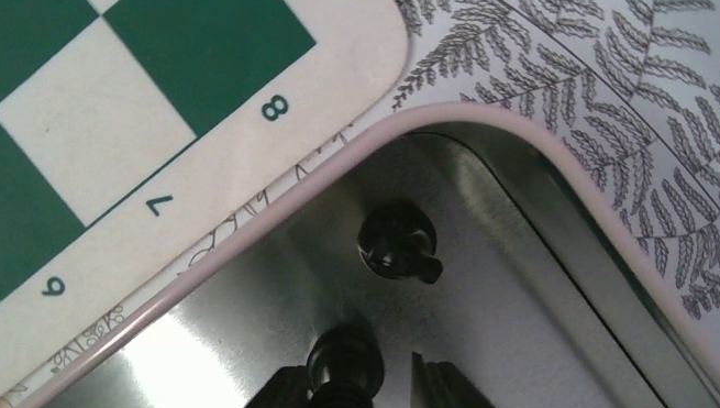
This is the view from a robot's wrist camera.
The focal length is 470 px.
Q1. Let me know the depth of point x=352, y=200.
A1. Approximately 113 mm.

Q2. When you look at this picture and think about how far things are from the camera, which would you say is nearer, point x=420, y=401 or point x=490, y=20?
A2. Point x=420, y=401.

Q3. Point x=361, y=81 and point x=420, y=401: distance?
A3. Approximately 73 mm.

